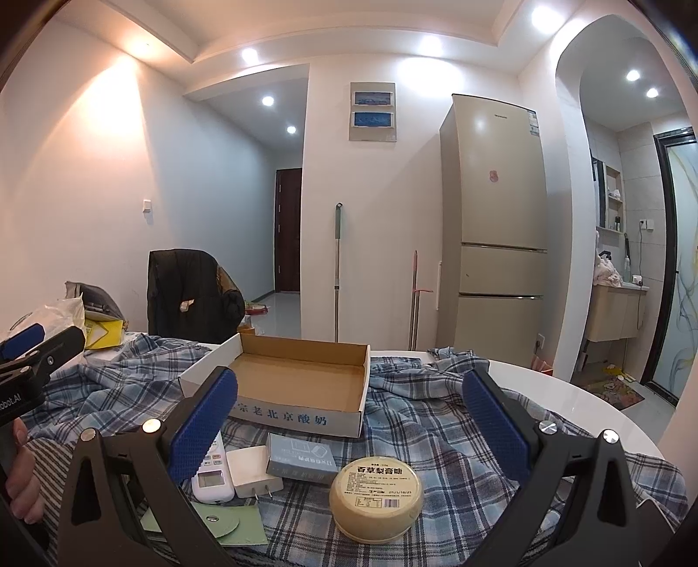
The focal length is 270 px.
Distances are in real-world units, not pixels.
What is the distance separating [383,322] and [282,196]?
11.168 ft

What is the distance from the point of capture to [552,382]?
1.160 ft

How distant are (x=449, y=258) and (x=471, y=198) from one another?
1.337ft

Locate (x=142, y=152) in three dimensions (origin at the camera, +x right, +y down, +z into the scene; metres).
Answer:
(-1.593, -1.077, 1.417)

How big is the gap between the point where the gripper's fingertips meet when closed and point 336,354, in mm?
316

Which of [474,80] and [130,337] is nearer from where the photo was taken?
[130,337]

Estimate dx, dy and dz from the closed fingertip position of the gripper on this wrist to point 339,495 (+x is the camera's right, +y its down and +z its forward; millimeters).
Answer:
(-7, 109, 21)

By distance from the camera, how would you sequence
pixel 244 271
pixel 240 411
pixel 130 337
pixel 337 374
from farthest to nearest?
pixel 244 271 → pixel 130 337 → pixel 337 374 → pixel 240 411

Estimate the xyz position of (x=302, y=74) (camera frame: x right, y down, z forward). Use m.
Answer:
(-0.383, -1.815, 1.682)

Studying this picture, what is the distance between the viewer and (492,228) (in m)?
1.150

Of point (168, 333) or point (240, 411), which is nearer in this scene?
point (240, 411)

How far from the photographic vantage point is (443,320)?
1539 millimetres

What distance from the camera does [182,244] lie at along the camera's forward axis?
213.6cm

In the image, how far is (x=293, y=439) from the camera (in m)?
0.228

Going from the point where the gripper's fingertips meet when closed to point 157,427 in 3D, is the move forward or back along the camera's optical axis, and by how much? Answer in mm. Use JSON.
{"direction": "back", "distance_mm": 70}

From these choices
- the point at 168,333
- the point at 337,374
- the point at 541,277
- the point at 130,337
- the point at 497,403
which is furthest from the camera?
the point at 168,333

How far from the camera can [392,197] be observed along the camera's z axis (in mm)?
1649

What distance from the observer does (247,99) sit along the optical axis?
6.953 ft

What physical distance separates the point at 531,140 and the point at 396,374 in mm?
1440

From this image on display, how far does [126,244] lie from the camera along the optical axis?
1446mm

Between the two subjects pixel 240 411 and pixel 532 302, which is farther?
pixel 532 302

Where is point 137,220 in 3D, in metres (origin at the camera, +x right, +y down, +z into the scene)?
(-1.604, -0.544, 1.525)

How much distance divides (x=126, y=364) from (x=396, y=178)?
1702 millimetres

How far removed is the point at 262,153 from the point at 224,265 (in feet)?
6.524

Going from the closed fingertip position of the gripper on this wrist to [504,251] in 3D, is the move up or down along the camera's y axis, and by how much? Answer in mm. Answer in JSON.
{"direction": "up", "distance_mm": 235}

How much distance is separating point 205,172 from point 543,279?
3046mm

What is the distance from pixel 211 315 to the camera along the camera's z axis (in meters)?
1.396
